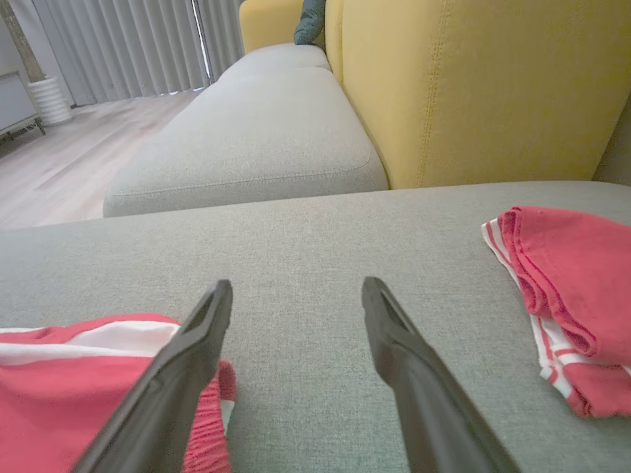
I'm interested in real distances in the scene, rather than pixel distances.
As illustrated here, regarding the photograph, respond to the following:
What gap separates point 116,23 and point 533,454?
4.209 meters

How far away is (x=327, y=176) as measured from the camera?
1.927 ft

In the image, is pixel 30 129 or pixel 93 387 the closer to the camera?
pixel 93 387

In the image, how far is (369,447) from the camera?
6.52 inches

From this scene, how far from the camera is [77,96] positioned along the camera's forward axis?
342.1 cm

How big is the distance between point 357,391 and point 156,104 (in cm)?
353.9

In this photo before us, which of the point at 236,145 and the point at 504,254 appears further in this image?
the point at 236,145

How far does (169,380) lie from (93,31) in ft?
14.009

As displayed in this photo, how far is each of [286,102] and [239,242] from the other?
2.213 feet

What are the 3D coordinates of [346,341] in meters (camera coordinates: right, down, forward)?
(0.021, 0.072, 0.218)

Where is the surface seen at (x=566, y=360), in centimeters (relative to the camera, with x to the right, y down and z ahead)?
(14.1, 7.0, 18.3)

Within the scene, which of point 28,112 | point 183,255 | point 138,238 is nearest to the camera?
point 183,255

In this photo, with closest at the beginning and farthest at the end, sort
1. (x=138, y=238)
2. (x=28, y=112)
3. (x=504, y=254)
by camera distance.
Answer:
1. (x=504, y=254)
2. (x=138, y=238)
3. (x=28, y=112)

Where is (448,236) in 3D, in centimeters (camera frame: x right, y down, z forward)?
(12.5, 0.1, 31.5)

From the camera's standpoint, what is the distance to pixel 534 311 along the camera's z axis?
0.704 ft

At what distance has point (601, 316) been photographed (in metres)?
0.193

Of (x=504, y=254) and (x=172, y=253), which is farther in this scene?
(x=172, y=253)

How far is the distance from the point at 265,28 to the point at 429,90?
2.450m

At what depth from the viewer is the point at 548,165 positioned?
1.699ft

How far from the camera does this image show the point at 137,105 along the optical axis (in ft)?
10.257

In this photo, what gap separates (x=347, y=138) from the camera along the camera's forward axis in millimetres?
671

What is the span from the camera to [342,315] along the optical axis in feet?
0.778

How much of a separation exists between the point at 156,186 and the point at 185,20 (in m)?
3.399
